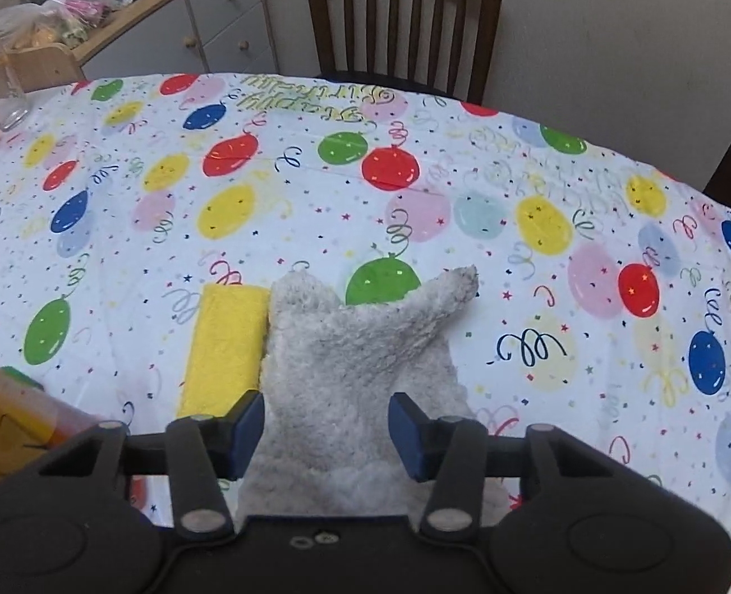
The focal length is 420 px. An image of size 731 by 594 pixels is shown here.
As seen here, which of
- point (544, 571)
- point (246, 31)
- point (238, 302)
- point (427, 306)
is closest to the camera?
point (544, 571)

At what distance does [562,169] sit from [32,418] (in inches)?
13.69

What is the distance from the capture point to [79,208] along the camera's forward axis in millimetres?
277

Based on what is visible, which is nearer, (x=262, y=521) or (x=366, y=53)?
(x=262, y=521)

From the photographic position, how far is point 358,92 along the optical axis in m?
0.333

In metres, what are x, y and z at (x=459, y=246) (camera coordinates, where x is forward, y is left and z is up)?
(0.245, -0.057, 0.030)

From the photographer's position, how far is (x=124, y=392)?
0.654ft

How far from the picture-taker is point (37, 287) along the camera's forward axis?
239 millimetres

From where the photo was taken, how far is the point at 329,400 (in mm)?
165

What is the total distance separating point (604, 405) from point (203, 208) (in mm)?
276

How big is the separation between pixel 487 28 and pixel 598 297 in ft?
2.303

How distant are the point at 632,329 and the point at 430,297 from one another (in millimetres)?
138

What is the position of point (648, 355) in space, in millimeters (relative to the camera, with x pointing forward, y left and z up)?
(205, -169, -34)

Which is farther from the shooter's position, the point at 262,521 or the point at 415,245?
the point at 415,245

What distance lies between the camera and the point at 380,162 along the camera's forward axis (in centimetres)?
28.3

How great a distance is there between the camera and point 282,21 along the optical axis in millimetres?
865

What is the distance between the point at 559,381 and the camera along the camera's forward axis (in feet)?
0.659

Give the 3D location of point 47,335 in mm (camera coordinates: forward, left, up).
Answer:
(218, 209, -25)

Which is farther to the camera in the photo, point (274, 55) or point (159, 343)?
point (274, 55)

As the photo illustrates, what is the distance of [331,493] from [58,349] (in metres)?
0.199

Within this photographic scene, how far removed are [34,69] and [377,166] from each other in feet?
1.795

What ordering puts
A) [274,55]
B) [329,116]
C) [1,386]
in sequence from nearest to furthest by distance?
1. [1,386]
2. [329,116]
3. [274,55]

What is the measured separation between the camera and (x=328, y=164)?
0.928 feet
